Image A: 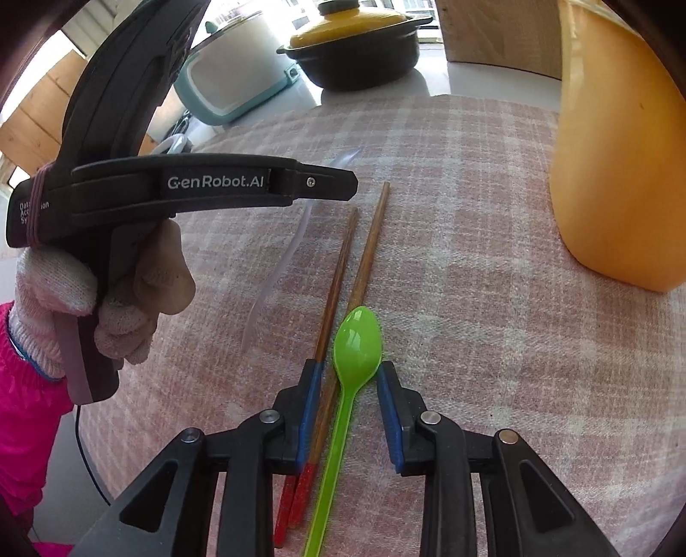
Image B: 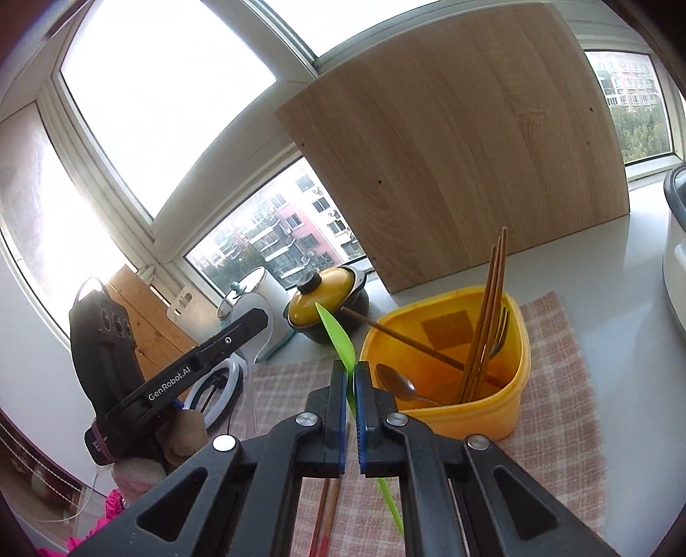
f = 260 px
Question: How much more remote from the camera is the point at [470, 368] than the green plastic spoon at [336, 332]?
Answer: Around 3.5 in.

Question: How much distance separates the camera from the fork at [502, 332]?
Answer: Around 7.8 in.

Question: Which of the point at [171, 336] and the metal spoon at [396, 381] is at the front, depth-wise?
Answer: The metal spoon at [396, 381].

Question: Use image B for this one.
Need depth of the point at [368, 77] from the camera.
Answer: Around 11.4 in.

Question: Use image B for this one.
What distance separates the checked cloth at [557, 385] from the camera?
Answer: Around 8.4 in.

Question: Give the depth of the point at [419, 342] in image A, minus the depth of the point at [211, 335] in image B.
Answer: -26.9 in.

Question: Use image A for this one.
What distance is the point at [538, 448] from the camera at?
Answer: Around 3.4 in.

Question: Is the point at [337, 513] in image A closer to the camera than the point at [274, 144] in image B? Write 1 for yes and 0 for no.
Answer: 1

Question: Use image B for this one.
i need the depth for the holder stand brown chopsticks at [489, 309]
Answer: Around 7.8 in.

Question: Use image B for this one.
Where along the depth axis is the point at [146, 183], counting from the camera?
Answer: Around 22.1 in.

